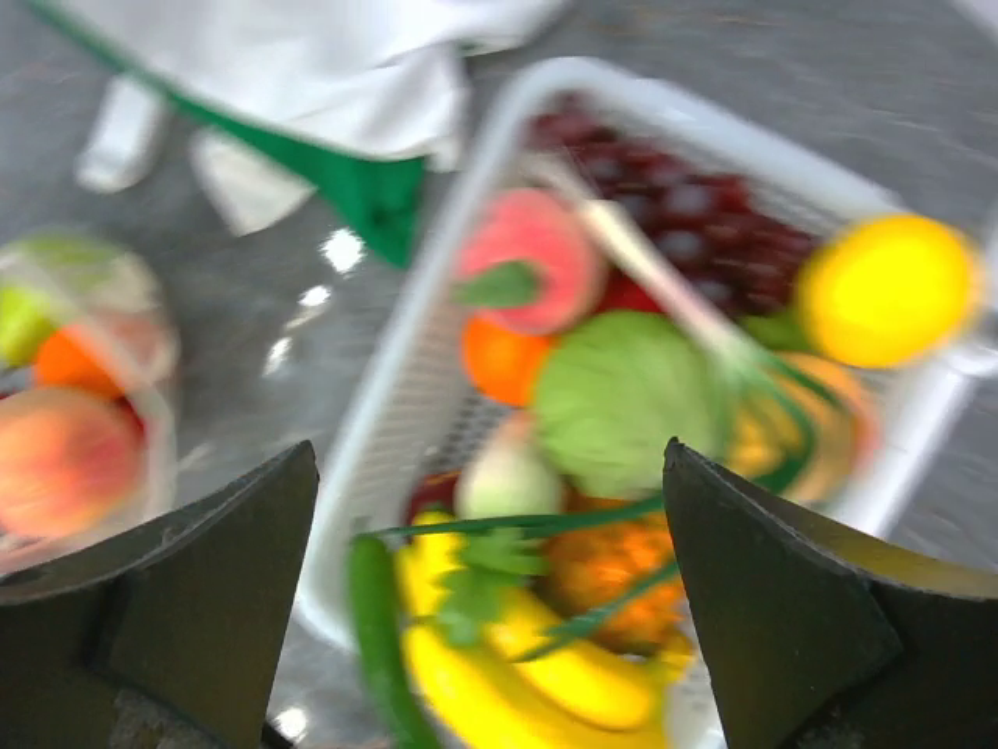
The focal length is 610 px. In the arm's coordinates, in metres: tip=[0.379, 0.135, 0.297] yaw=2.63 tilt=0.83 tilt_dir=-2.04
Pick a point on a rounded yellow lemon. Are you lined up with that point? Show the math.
Rounded yellow lemon: pixel (892, 287)
Going straight down, the gripper lands at: (507, 396)
Gap right in the image ≈ 0.186 m
Gap up in the image ≈ 0.056 m
Image right, in the arm's axes = (cos(yaw), sin(yaw)) = (cos(2.63), sin(2.63)) = (-0.872, 0.490)
Image up, in the arm's axes = (-sin(yaw), cos(yaw)) = (-0.490, -0.872)
Move = gap right · image right + gap up · image up = 0.186 · (-0.872, 0.490) + 0.056 · (-0.490, -0.872) = (-0.190, 0.042) m
Target = tip + move = (0.379, 0.135) + (-0.190, 0.042) = (0.189, 0.177) m
Distance to move = √((-0.190)² + 0.042²) = 0.195 m
Lined up (within 0.02 m)? 0.195 ≥ 0.02, so no
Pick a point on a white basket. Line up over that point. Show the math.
White basket: pixel (417, 420)
Going straight down, the gripper lands at: (507, 396)
Gap right in the image ≈ -0.056 m
Gap up in the image ≈ -0.015 m
Image right, in the arm's axes = (cos(yaw), sin(yaw)) = (cos(2.63), sin(2.63)) = (-0.872, 0.490)
Image up, in the arm's axes = (-sin(yaw), cos(yaw)) = (-0.490, -0.872)
Move = gap right · image right + gap up · image up = -0.056 · (-0.872, 0.490) + (-0.015) · (-0.490, -0.872) = (0.056, -0.014) m
Target = tip + move = (0.379, 0.135) + (0.056, -0.014) = (0.435, 0.121) m
Distance to move = √(0.056² + (-0.014)²) = 0.058 m
Already lined up (within 0.02 m)? 0.058 ≥ 0.02, so no
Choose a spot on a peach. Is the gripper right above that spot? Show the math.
Peach: pixel (70, 451)
Going straight down, the gripper lands at: (507, 396)
Gap right in the image ≈ -0.230 m
Gap up in the image ≈ -0.026 m
Image right, in the arm's axes = (cos(yaw), sin(yaw)) = (cos(2.63), sin(2.63)) = (-0.872, 0.490)
Image up, in the arm's axes = (-sin(yaw), cos(yaw)) = (-0.490, -0.872)
Move = gap right · image right + gap up · image up = -0.230 · (-0.872, 0.490) + (-0.026) · (-0.490, -0.872) = (0.213, -0.090) m
Target = tip + move = (0.379, 0.135) + (0.213, -0.090) = (0.592, 0.045) m
Distance to move = √(0.213² + (-0.090)²) = 0.231 m
Lined up (within 0.02 m)? 0.231 ≥ 0.02, so no
